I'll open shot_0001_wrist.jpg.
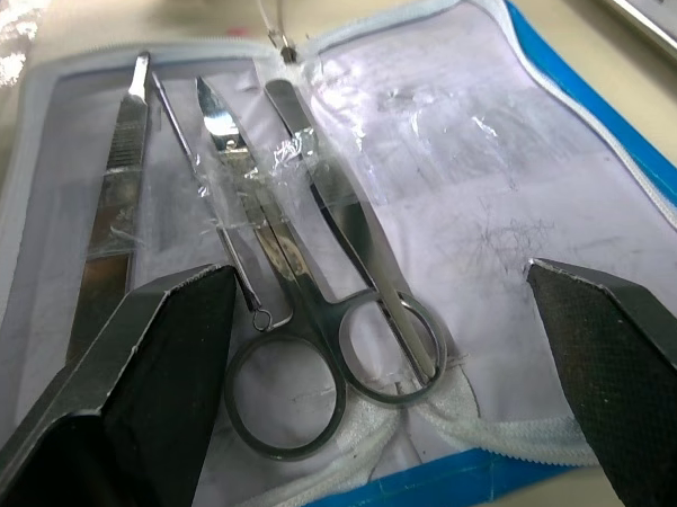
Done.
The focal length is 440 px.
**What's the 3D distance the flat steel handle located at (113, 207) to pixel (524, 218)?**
about 11.3cm

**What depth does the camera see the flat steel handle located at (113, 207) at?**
about 12.4cm

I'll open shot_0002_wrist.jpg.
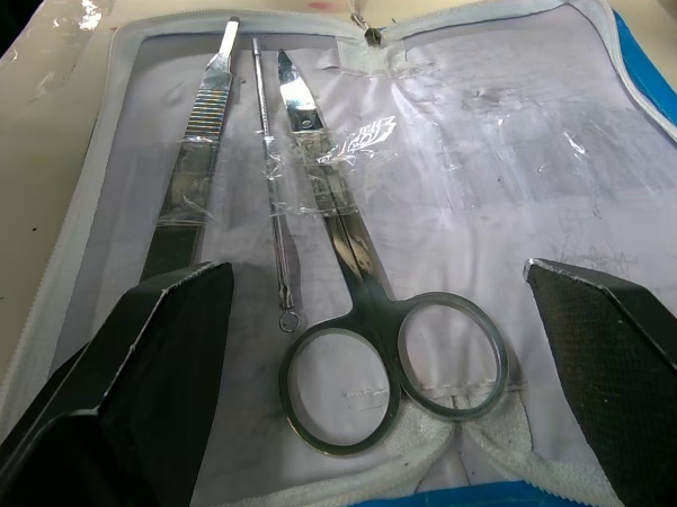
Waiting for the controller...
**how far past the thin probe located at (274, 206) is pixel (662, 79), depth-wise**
about 3.1cm

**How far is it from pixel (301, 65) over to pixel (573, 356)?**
about 13.1cm

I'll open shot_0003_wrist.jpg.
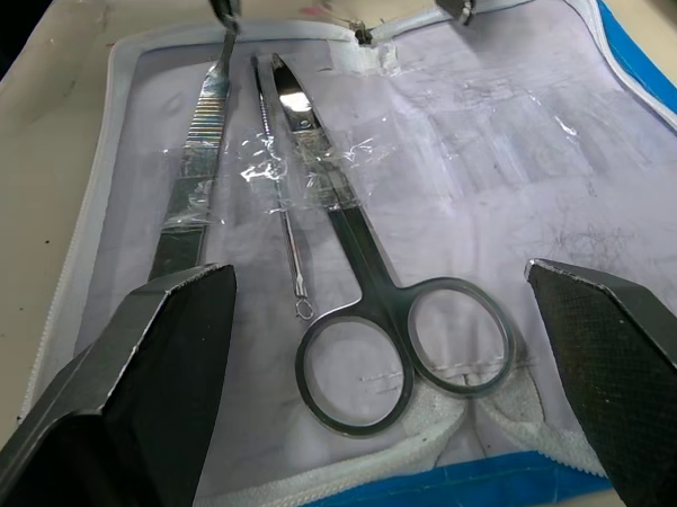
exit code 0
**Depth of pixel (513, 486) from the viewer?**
about 8.4cm

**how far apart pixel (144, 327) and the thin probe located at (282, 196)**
about 7.0cm

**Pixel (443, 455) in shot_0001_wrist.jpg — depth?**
about 8.6cm

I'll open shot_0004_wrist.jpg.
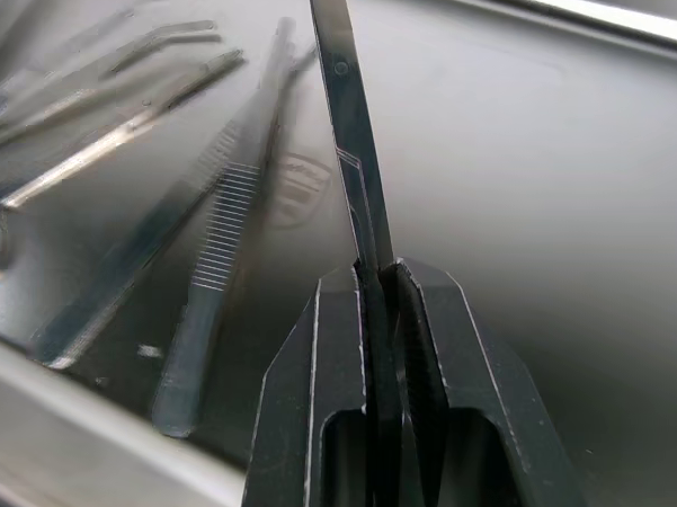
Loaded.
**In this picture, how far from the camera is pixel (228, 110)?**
about 15.5cm

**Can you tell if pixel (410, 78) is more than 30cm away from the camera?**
no

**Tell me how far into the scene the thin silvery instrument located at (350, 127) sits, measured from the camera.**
about 10.0cm

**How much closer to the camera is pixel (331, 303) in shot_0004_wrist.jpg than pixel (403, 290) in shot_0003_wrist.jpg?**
3.2cm

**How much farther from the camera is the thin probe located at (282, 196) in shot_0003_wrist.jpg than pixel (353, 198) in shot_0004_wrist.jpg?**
2.4cm

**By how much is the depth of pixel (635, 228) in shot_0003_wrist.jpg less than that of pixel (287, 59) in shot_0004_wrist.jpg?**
4.7cm

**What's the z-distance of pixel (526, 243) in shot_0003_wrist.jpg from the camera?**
about 11.4cm

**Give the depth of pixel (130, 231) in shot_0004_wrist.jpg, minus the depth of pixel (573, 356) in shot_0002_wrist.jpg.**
5.2cm

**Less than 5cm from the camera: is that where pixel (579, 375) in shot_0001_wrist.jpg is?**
no

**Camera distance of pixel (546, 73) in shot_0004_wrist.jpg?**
about 15.4cm

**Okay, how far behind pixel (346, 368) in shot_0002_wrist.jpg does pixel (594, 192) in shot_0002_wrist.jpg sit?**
about 2.8cm

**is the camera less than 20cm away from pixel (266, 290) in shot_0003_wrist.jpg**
yes

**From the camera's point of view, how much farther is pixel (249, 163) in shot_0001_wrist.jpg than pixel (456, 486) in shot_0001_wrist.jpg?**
about 5.3cm

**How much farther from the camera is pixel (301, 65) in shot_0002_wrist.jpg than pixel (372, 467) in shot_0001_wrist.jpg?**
7.7cm

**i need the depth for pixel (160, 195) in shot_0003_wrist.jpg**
about 12.8cm

